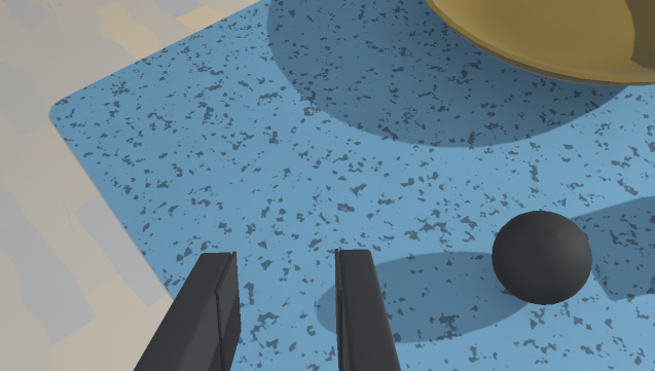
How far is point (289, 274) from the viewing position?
0.206 metres

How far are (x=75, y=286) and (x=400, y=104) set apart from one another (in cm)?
15.7

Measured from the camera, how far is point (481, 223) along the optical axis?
21.6cm

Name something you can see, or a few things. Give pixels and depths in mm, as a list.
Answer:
- bowl (598, 6): 286 mm
- ball (542, 257): 174 mm

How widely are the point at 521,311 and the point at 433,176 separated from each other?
65 mm

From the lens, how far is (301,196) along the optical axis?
0.743 feet

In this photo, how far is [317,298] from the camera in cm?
20.0

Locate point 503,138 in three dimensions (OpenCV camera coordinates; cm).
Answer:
(7.7, -2.1, 24.2)

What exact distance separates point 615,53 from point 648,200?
0.083 meters

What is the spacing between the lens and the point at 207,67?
27.4cm

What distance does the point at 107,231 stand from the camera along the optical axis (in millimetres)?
220

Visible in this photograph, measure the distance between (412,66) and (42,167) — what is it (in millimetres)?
176

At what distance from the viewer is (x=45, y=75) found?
27.4 centimetres

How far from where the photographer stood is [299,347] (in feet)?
0.622

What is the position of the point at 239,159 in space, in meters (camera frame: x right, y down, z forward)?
(-0.038, -0.011, 0.239)
